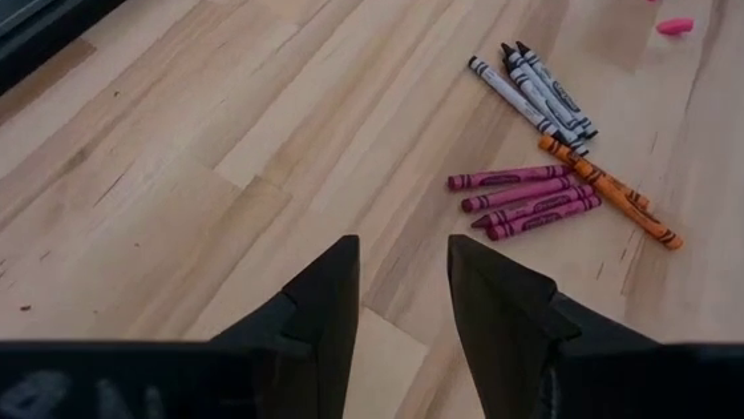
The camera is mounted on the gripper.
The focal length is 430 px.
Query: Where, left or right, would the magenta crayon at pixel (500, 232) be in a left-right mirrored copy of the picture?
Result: left
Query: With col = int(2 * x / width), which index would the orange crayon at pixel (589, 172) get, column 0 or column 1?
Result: column 1
